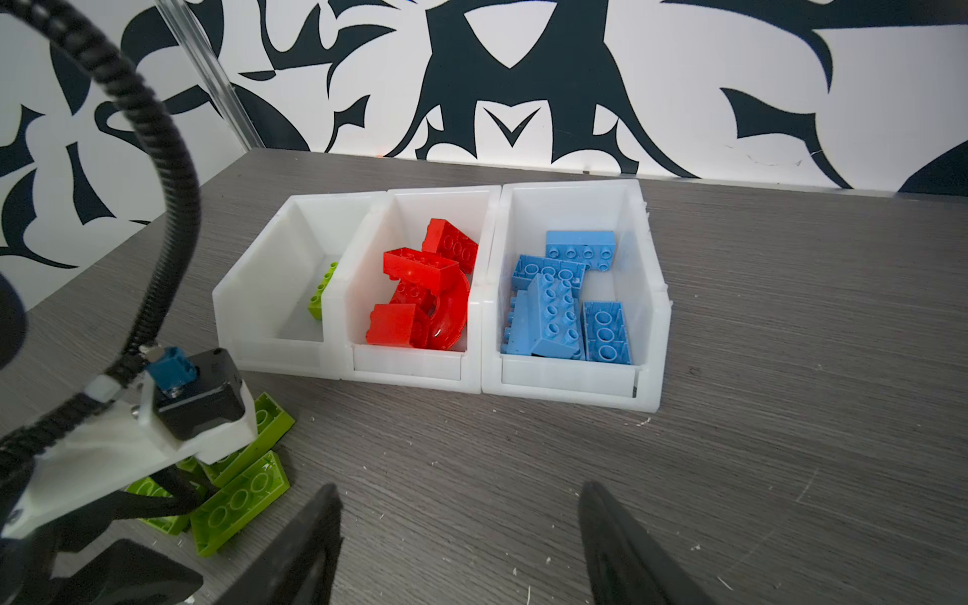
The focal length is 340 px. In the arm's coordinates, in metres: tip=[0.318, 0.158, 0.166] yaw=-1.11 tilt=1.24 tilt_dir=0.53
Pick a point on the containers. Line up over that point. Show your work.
Containers: pixel (409, 367)
Where the gripper would land: (509, 581)
Offset right in the image ≈ -0.062 m
Offset up in the image ≈ 0.121 m
Image right, in the arm's axes = (cos(yaw), sin(yaw)) = (cos(-1.11), sin(-1.11)) = (0.445, -0.896)
Image up, in the arm's axes = (-sin(yaw), cos(yaw)) = (0.896, 0.445)
Move = offset right * image right + offset up * image up = -0.062 * (0.445, -0.896) + 0.121 * (0.896, 0.445) = (0.081, 0.109) m
Goal = tip + move = (0.318, 0.158) + (0.081, 0.109) = (0.399, 0.267) m
Length of the move = sqrt(0.081^2 + 0.109^2) = 0.136 m
Lined up before moving (within 0.02 m)? 0.136 >= 0.02, so no
